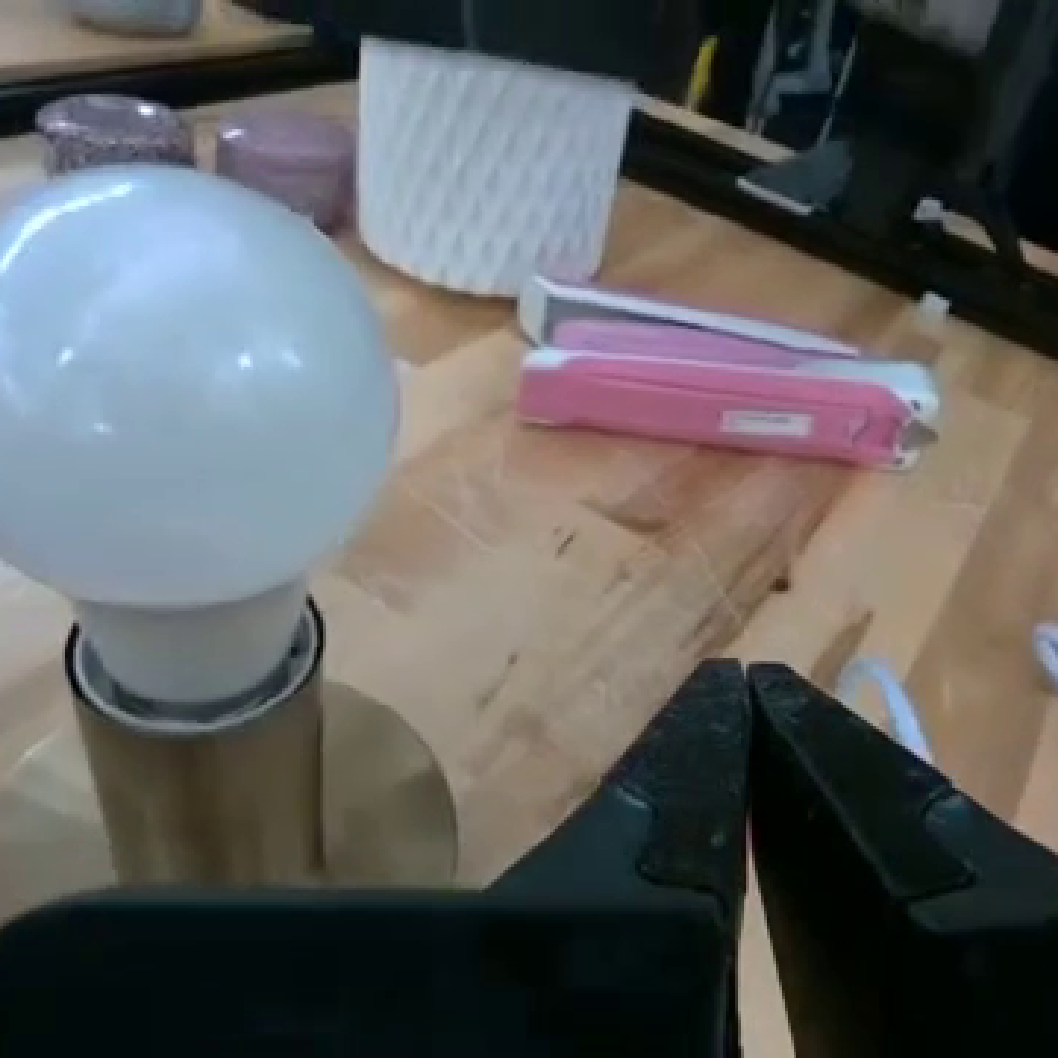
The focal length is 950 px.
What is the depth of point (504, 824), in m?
0.23
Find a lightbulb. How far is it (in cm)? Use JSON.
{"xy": [154, 383], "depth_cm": 10.7}
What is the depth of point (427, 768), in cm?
22.3
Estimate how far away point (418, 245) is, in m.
0.41
